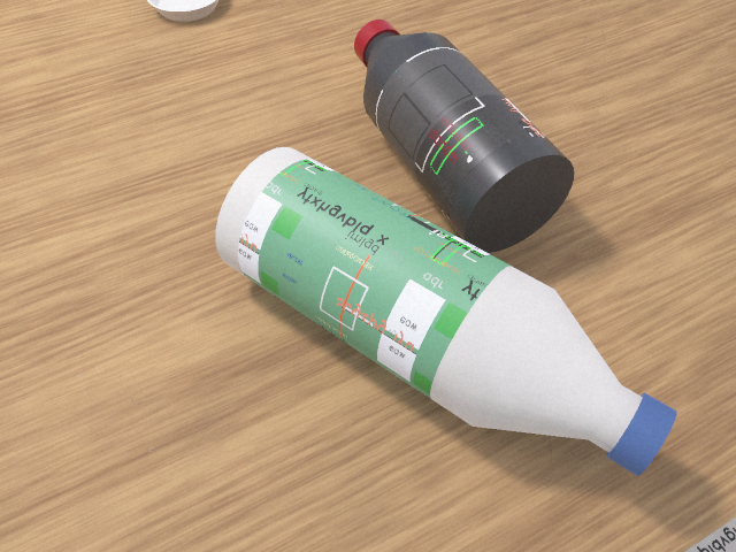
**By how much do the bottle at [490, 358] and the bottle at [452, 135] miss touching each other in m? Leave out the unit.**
0.02

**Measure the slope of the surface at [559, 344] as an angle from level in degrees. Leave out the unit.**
27

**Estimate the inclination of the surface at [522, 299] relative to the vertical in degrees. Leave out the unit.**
82

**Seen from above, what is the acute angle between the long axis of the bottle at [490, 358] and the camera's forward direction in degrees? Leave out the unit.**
54

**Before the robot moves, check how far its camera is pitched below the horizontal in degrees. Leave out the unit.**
53

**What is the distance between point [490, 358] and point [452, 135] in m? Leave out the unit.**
0.13

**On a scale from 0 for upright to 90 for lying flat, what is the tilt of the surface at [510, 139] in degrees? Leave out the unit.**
86

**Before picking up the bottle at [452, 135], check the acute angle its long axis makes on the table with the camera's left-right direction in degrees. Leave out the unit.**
64

